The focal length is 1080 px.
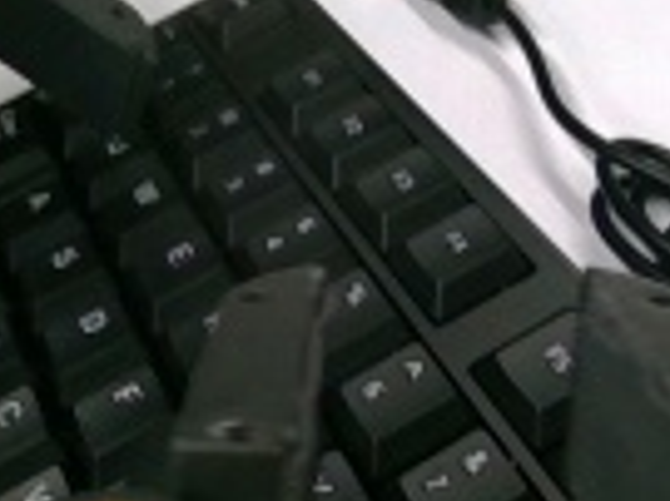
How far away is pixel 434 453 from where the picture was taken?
0.15 metres

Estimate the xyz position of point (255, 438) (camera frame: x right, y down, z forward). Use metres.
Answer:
(-0.005, 0.013, 0.073)

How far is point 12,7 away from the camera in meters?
0.19

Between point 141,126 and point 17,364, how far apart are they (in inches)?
2.30

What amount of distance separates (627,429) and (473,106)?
6.00 inches

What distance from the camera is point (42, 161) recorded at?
8.66 inches

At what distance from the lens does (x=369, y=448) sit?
0.510 ft

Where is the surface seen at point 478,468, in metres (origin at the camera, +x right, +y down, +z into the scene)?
(0.020, 0.030, 0.147)

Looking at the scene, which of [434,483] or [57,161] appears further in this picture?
[57,161]

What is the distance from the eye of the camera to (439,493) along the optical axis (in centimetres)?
14.6

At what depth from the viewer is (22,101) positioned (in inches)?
9.41

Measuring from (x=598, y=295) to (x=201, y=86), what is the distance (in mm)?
141

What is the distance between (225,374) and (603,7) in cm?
18.6

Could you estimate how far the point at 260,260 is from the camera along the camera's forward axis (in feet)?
0.61

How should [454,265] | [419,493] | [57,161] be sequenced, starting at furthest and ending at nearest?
[57,161]
[454,265]
[419,493]

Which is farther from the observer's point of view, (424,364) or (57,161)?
(57,161)

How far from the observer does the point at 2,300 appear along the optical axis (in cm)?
19.6

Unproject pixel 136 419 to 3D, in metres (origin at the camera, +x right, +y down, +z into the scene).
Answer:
(-0.031, 0.027, 0.169)

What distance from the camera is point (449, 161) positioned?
7.62 inches

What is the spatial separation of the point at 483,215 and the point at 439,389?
0.03 meters

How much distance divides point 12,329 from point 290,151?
0.06 meters

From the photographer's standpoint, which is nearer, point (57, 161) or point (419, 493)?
point (419, 493)

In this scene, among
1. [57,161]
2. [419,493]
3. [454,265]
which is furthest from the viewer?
[57,161]
